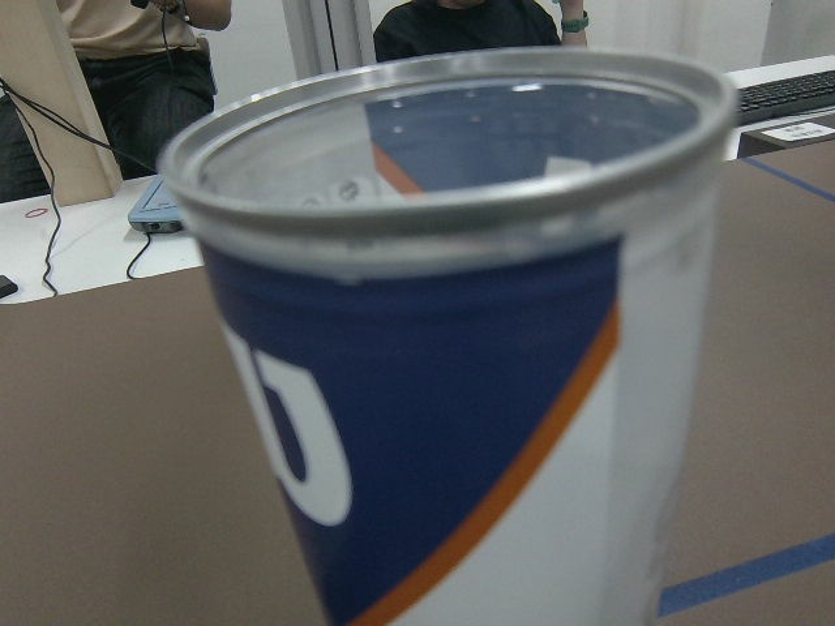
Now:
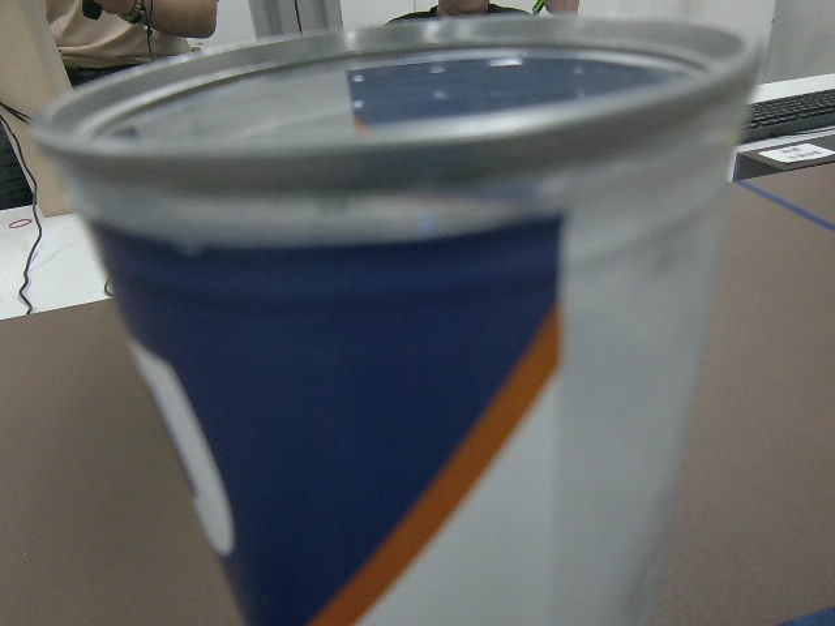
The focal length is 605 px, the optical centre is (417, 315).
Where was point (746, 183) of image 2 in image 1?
[752, 159]
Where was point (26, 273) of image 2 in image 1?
[48, 260]
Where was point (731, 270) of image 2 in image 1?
[739, 241]
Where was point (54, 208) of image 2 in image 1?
[68, 197]
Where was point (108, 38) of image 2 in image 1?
[118, 29]
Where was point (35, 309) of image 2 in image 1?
[60, 292]
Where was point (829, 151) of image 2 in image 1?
[830, 130]
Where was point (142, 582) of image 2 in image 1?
[206, 527]
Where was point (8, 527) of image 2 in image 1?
[73, 483]
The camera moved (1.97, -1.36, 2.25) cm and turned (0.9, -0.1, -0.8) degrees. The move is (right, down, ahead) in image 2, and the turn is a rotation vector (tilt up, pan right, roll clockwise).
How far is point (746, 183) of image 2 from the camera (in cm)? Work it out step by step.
In image 1: (752, 159)
Lens distortion: small
With the camera's turn undone = (752, 159) rotated by (-0.9, 0.1, 0.8) degrees = (754, 174)
Parallax in y = 174 − 183 = -9 px, too small to triangulate
Depth ≈ 59.0 cm
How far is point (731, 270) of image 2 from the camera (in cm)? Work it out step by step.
In image 1: (739, 241)
Lens distortion: small
With the camera's turn undone = (739, 241) rotated by (-0.9, 0.1, 0.8) degrees = (741, 255)
Parallax in y = 255 − 270 = -15 px
Pixels from centre = 255 − 315 = -60 px
Depth = (focal length × move down − pixels from centre × move ahead) / parallax = (605 × (-1.36) − (-60) × 2.25) / (-15) = (-822.8 − (-135)) / (-15) = -687.8 / (-15) = 45.9 cm
